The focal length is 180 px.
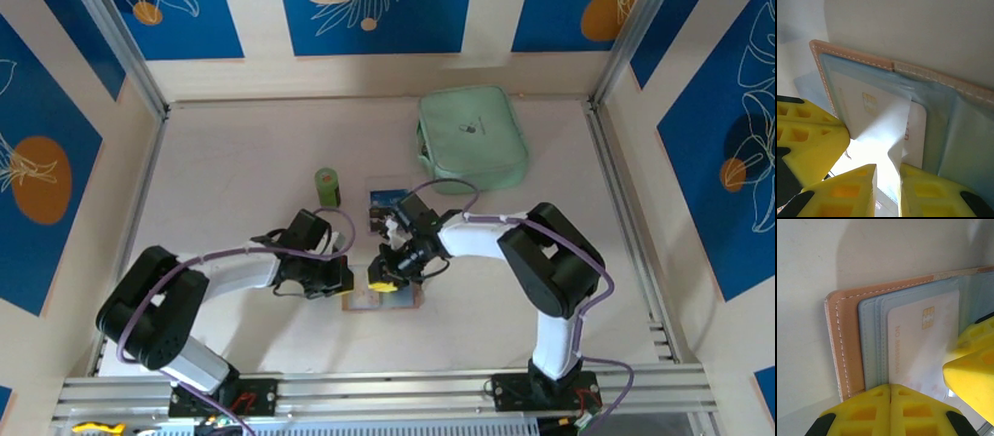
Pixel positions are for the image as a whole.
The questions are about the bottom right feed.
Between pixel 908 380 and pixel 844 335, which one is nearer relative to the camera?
pixel 844 335

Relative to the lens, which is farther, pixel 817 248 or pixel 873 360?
pixel 873 360

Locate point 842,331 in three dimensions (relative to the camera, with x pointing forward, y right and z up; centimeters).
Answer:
(7.4, -1.8, -0.2)

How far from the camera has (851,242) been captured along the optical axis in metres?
0.07

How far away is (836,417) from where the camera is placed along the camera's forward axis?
61mm

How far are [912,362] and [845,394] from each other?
40mm

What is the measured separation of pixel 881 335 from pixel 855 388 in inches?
1.17

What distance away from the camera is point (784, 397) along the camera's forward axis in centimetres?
7.2

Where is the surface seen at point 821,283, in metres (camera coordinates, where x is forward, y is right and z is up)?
(0.066, -0.024, 0.016)

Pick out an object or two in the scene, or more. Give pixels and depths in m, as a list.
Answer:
- card holder [849, 350]: 0.079 m

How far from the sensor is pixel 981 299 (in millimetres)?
129

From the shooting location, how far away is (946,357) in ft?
0.40

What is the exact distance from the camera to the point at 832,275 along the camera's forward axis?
2.65 inches

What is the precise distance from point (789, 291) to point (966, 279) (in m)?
0.10

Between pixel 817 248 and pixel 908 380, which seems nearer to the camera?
pixel 817 248

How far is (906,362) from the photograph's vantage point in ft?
0.32

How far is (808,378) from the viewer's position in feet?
0.25

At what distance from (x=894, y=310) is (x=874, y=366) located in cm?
2.9
